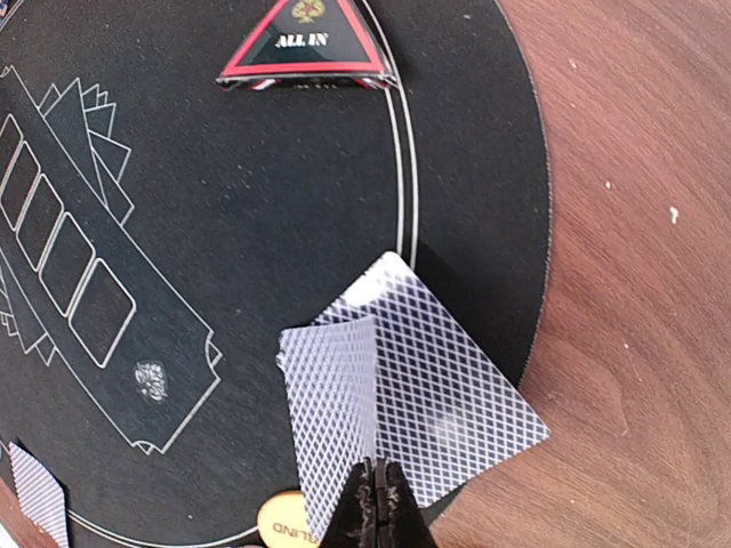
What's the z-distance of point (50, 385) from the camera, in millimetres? 163 millimetres
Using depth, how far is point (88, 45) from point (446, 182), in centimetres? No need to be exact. 20 centimetres
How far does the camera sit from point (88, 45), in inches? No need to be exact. 6 inches
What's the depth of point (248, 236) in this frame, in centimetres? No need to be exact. 14 centimetres
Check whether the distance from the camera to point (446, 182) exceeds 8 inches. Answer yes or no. no
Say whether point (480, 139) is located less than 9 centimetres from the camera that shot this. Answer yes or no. no
